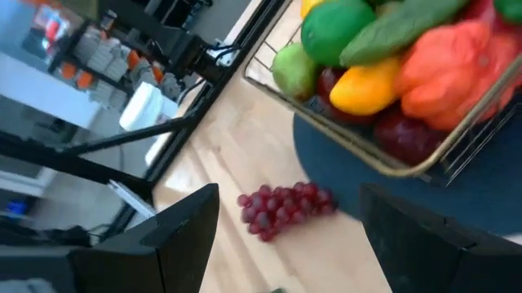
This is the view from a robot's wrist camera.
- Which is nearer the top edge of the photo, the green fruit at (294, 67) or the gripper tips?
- The green fruit at (294, 67).
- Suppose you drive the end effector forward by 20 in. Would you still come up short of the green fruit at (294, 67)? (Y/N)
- N.
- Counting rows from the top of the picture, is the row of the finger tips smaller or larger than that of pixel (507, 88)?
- Larger.
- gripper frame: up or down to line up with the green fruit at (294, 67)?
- Up.
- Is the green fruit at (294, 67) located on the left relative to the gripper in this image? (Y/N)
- N.
